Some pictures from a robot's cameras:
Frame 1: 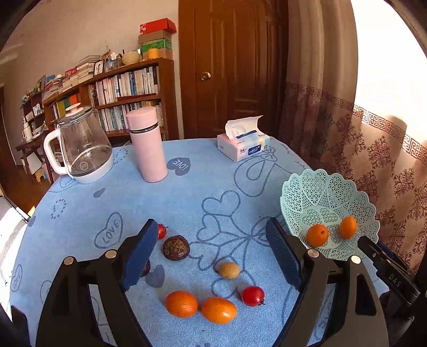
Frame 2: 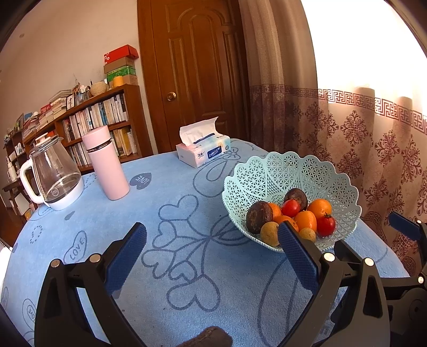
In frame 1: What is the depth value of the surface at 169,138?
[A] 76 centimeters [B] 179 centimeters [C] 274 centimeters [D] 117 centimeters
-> D
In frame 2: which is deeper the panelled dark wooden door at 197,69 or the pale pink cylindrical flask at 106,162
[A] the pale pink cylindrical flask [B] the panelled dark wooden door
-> B
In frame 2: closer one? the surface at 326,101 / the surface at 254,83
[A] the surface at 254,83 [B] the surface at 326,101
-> B
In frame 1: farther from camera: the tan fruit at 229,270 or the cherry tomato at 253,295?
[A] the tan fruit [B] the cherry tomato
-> A
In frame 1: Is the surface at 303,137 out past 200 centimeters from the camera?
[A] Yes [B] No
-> B
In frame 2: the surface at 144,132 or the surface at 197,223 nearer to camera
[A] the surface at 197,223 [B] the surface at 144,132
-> A
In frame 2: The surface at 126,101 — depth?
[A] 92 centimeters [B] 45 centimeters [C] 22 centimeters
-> A
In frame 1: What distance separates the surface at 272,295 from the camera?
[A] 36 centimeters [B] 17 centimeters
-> B
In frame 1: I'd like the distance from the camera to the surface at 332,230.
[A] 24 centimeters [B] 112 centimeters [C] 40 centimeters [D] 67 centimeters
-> A
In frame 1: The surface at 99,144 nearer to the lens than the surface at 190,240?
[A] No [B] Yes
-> A
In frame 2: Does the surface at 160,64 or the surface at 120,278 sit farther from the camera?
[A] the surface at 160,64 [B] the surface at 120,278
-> A
